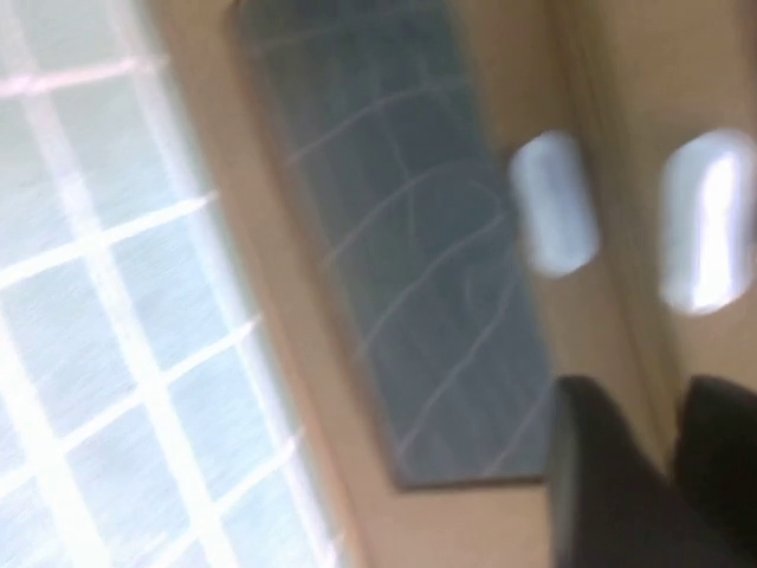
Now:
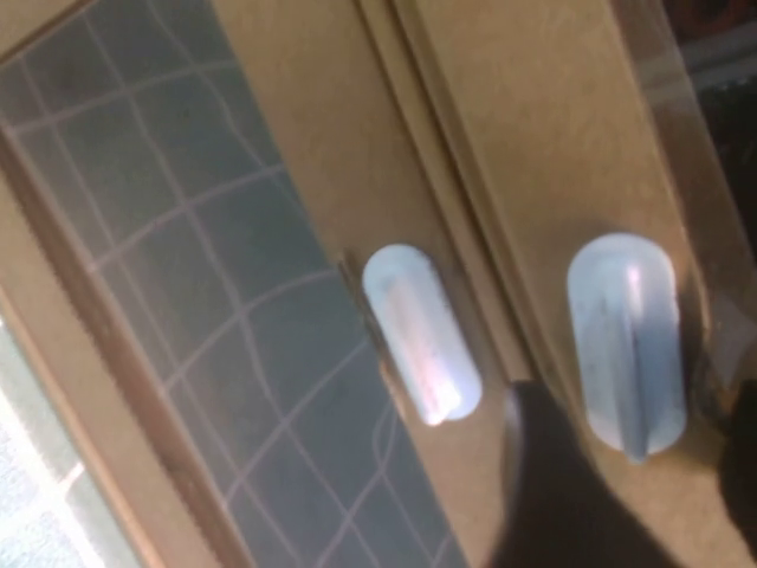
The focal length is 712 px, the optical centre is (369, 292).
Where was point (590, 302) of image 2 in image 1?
[679, 167]
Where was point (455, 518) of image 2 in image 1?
[552, 348]
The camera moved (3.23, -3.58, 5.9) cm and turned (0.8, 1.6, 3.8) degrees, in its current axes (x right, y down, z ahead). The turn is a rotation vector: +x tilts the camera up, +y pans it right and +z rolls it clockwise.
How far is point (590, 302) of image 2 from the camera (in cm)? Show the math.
Match in image 1: (679, 167)
Lens distortion: small
Without the rotation = (679, 167) rotated by (-0.8, -1.6, -3.8) degrees = (646, 159)
Shift in y = 159 − 302 = -143 px
Pixels from centre = 159 − 292 = -133 px
Depth = (focal length × move down − pixels from centre × move ahead) / shift = (712 × (-3.58) − (-133) × 5.9) / (-143) = (-2548.96 − (-784.7)) / (-143) = -1764.26 / (-143) = 12.3 cm
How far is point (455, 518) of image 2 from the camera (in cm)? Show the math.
Match in image 1: (552, 348)
Lens distortion: small
Without the rotation = (552, 348) rotated by (-0.8, -1.6, -3.8) degrees = (535, 346)
Shift in y = 346 − 518 = -172 px
Pixels from centre = 346 − 292 = 54 px
Depth = (focal length × move down − pixels from centre × move ahead) / shift = (712 × (-3.58) − 54 × 5.9) / (-172) = (-2548.96 − 318.6) / (-172) = -2867.56 / (-172) = 16.7 cm
